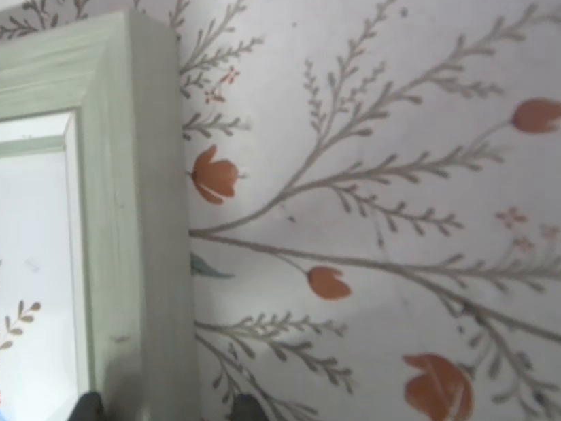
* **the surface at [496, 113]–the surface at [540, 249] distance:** 2.2 cm
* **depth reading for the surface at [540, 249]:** 8.9 cm
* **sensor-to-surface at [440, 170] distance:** 9.1 cm
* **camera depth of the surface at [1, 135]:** 9.7 cm
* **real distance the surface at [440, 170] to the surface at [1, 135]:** 9.5 cm
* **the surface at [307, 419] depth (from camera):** 10.3 cm
